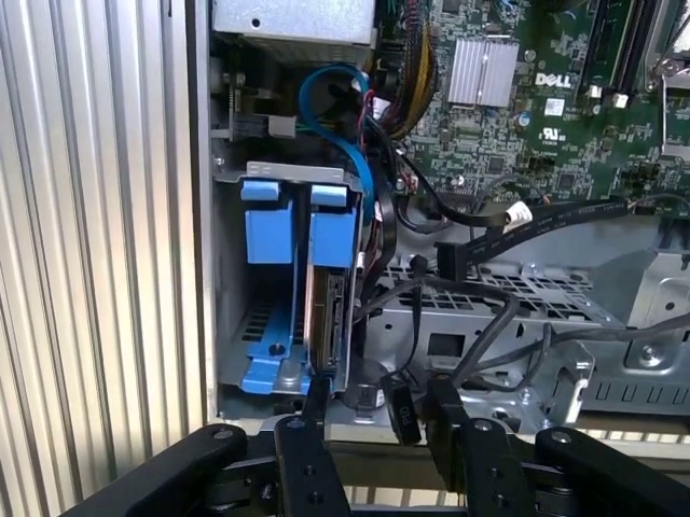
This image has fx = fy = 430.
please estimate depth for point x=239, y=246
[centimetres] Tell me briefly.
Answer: The camera is separated from point x=239, y=246 by 26.3 cm.
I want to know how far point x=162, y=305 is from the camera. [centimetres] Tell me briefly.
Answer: The distance between the lens and point x=162, y=305 is 38.0 cm.
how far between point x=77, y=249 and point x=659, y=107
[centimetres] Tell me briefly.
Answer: As the crow flies, point x=77, y=249 to point x=659, y=107 is 47.6 cm.
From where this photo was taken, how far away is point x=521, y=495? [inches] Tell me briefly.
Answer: Along the camera's viewing axis, point x=521, y=495 is 3.2 in out.
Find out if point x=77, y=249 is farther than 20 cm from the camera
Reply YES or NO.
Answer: YES
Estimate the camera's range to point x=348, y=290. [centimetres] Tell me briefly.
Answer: The camera is separated from point x=348, y=290 by 22.4 cm.
